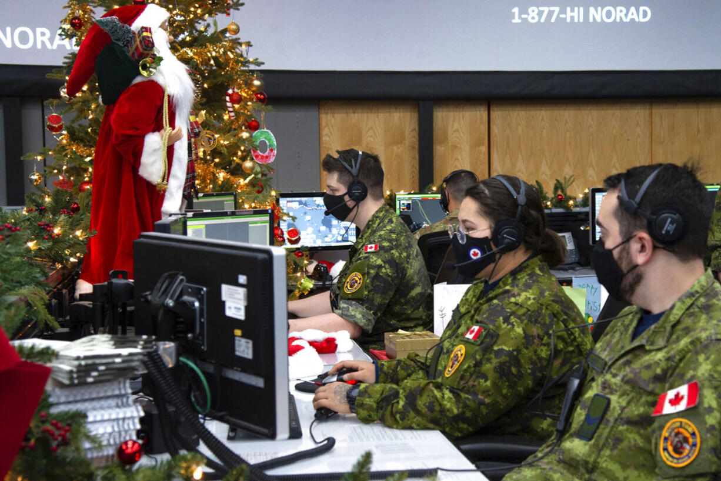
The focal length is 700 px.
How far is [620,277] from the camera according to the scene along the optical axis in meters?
1.43

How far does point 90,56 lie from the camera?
277cm

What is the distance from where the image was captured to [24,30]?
5883 millimetres

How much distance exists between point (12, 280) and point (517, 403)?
121 centimetres

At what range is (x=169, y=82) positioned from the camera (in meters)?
2.75

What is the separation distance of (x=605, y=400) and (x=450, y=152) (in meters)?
5.99

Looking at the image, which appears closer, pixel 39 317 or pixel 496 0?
pixel 39 317

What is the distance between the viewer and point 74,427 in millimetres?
936

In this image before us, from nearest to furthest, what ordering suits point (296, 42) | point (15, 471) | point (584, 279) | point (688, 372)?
point (15, 471) < point (688, 372) < point (584, 279) < point (296, 42)

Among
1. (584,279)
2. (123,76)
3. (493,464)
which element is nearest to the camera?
(493,464)

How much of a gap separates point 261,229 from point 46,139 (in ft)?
14.4

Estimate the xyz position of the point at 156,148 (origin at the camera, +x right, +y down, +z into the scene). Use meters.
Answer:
(-0.78, -0.35, 2.68)

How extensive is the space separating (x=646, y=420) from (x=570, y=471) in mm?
221

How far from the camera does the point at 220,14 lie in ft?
20.3

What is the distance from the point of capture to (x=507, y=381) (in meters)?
1.63

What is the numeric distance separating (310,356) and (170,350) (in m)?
0.95

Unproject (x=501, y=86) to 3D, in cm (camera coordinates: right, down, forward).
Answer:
(138, -150, 683)

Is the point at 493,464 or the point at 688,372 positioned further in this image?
the point at 493,464

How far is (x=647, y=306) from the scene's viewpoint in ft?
4.62

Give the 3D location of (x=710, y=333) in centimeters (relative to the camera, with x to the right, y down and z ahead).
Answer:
(60, 16, 121)

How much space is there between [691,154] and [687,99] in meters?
0.61

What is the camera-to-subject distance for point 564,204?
17.5 ft
